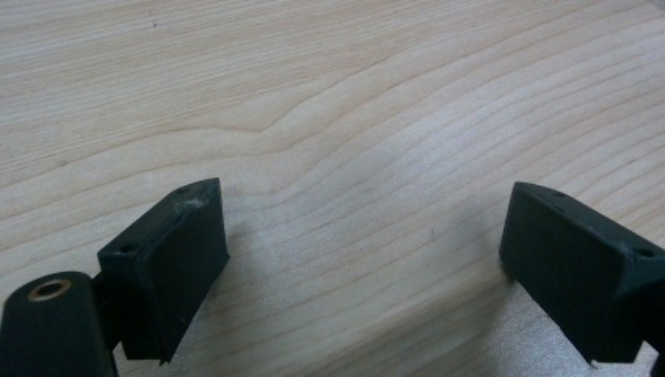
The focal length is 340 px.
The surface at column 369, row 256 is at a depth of 10 cm.
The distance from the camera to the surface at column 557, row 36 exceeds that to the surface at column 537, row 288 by 6 cm.
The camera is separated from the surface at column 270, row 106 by 12 cm.
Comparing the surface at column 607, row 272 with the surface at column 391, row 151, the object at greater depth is the surface at column 391, row 151.
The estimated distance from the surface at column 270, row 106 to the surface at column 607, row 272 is 11 cm.
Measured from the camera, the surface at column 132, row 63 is 13 cm away.
